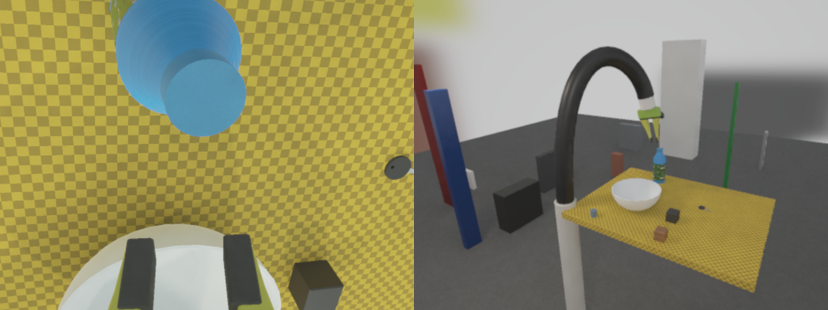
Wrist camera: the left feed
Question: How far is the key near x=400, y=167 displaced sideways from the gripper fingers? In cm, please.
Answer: right by 21.6 cm

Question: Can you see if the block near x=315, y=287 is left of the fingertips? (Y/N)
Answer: N

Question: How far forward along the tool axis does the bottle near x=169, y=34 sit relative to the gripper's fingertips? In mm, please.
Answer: about 71 mm

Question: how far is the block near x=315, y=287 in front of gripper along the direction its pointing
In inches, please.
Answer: about 6.8 in

